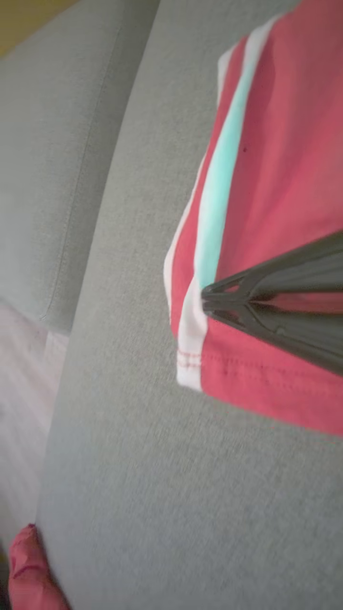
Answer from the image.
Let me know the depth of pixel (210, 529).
5.6 in
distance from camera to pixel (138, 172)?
8.0 in
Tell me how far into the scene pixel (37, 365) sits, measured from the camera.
44.8 in
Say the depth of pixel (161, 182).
7.2 in
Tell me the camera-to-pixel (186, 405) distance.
6.0 in
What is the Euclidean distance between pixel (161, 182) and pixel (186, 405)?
6.5 in
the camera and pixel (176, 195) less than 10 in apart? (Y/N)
Y
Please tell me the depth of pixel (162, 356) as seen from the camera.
6.5 in
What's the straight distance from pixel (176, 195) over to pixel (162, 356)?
4.6 in
